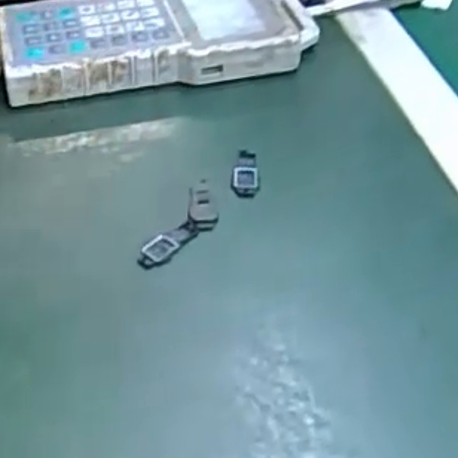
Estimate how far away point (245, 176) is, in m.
0.514
